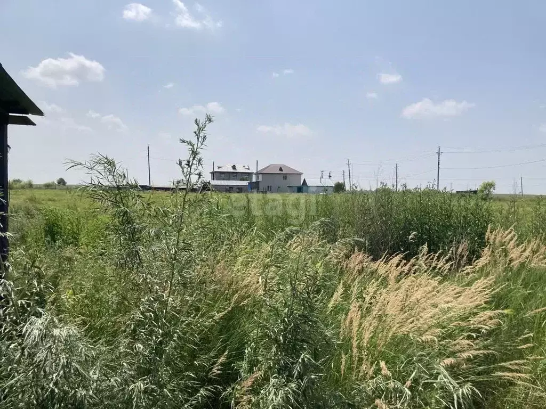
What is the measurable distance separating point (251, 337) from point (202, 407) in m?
0.58

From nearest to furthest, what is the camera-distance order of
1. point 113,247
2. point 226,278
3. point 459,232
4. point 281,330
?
point 281,330 → point 113,247 → point 226,278 → point 459,232

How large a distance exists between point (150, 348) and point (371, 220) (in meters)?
5.44

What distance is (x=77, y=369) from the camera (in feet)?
6.46

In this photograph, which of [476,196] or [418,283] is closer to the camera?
[418,283]

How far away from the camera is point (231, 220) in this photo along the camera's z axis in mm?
4516

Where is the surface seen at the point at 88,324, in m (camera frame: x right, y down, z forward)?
(-1.43, 0.93, 3.01)

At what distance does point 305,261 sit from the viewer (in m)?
2.58

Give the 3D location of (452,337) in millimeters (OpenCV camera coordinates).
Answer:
(1501, 1114, 3246)

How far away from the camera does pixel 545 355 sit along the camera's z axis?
3330mm

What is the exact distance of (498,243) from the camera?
5.05 metres

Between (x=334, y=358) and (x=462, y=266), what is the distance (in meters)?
3.22

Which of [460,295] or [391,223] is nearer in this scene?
[460,295]

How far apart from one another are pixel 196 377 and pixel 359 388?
1092 millimetres

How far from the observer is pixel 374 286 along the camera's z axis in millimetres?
3629

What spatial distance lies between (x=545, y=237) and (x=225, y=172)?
183ft

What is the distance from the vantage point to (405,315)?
3.01m

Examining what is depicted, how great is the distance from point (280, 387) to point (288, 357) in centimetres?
18

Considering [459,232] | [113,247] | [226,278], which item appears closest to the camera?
[113,247]

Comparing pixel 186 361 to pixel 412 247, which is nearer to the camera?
pixel 186 361

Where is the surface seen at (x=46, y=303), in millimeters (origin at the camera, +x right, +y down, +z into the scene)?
(-1374, 603, 2361)

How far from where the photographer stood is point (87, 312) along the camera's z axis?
3.29 metres

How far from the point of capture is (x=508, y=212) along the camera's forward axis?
792cm
